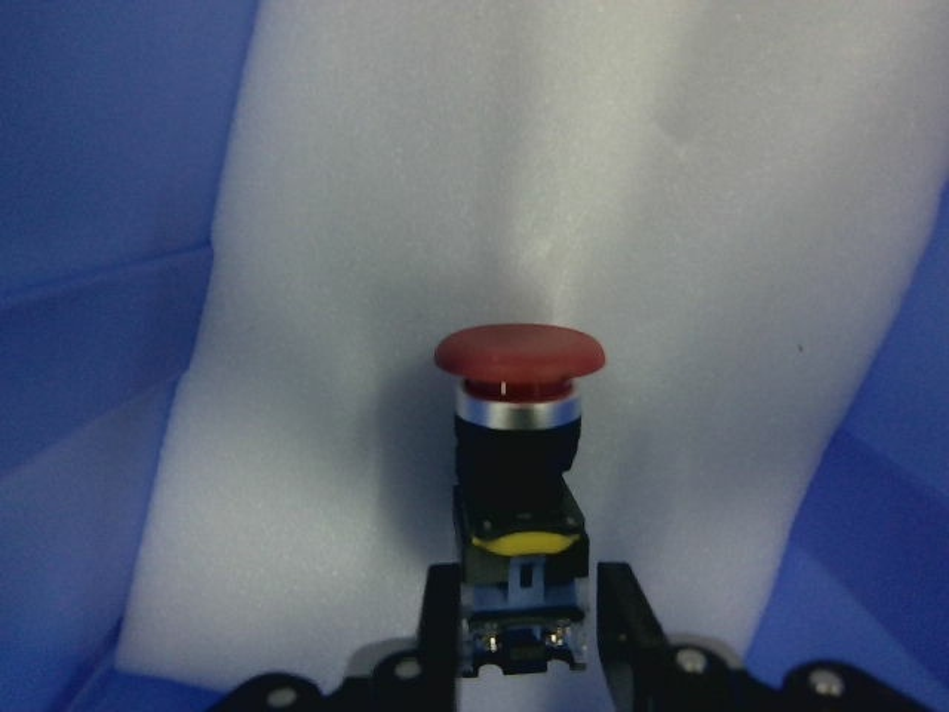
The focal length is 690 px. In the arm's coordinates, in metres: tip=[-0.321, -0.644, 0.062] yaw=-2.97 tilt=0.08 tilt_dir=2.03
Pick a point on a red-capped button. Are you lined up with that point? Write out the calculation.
Red-capped button: at (506, 362)
Going straight down, the gripper lands at: (530, 609)
Error right in the image ~ -0.005 m
Error up in the image ~ 0.060 m
Image right, in the arm's axes = (cos(yaw), sin(yaw)) = (cos(-2.97), sin(-2.97)) = (-0.985, -0.171)
Image up, in the arm's axes = (-sin(yaw), cos(yaw)) = (0.171, -0.985)
Move = error right * image right + error up * image up = -0.005 * (-0.985, -0.171) + 0.060 * (0.171, -0.985) = (0.015, -0.058) m
Target = tip + move = (-0.321, -0.644) + (0.015, -0.058) = (-0.306, -0.702) m
Length of the move = sqrt(0.015**2 + (-0.058)**2) = 0.060 m
Lined up (within 0.02 m)? 0.060 >= 0.02, so no
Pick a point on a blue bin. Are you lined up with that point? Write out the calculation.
Blue bin: at (120, 89)
Going straight down, the gripper lands at: (530, 609)
Error right in the image ~ -0.072 m
Error up in the image ~ 0.112 m
Image right, in the arm's axes = (cos(yaw), sin(yaw)) = (cos(-2.97), sin(-2.97)) = (-0.985, -0.171)
Image up, in the arm's axes = (-sin(yaw), cos(yaw)) = (0.171, -0.985)
Move = error right * image right + error up * image up = -0.072 * (-0.985, -0.171) + 0.112 * (0.171, -0.985) = (0.090, -0.098) m
Target = tip + move = (-0.321, -0.644) + (0.090, -0.098) = (-0.231, -0.742) m
Length of the move = sqrt(0.090**2 + (-0.098)**2) = 0.133 m
Lined up (within 0.02 m)? 0.133 >= 0.02, so no
